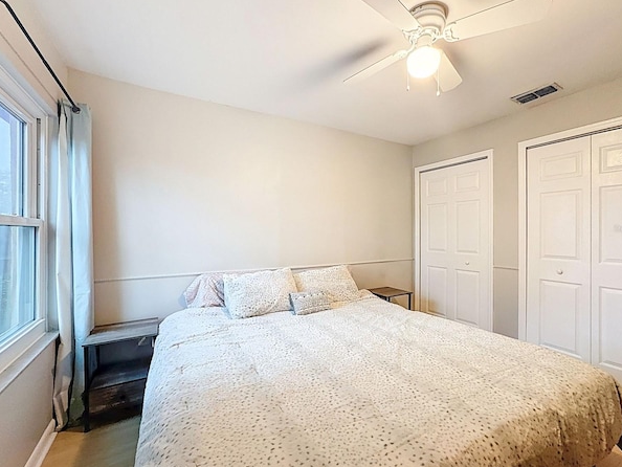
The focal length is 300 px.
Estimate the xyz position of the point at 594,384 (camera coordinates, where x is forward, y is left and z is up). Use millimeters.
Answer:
(1314, -1266, -675)

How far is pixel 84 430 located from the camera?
198cm

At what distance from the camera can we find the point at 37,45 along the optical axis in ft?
5.56

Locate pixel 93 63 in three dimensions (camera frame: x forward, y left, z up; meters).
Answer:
(2.13, 1.54, 1.21)

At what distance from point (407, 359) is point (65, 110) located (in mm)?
2634

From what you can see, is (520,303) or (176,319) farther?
(520,303)

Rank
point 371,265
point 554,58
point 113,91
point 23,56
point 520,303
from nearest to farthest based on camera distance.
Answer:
point 23,56 → point 554,58 → point 113,91 → point 520,303 → point 371,265

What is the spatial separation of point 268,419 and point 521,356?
1.33 m

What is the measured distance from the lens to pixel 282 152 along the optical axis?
10.1 ft

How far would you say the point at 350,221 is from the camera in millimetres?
3509

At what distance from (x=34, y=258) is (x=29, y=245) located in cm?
9

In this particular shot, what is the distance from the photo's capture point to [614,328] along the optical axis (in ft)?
7.69

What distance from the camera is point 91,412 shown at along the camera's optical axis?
200 centimetres

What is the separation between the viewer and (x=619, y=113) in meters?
2.25

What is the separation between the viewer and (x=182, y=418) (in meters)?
1.07

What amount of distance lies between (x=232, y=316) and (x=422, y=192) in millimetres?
2858

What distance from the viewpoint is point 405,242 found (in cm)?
395

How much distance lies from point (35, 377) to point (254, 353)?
1.24 meters

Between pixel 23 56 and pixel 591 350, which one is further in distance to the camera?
pixel 591 350

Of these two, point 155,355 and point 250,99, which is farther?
point 250,99

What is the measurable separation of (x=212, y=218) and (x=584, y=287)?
3294 millimetres

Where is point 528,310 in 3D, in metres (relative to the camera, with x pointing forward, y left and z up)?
(2.85, -2.10, -0.74)

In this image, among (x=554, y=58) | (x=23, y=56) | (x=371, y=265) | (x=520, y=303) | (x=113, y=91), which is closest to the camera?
(x=23, y=56)
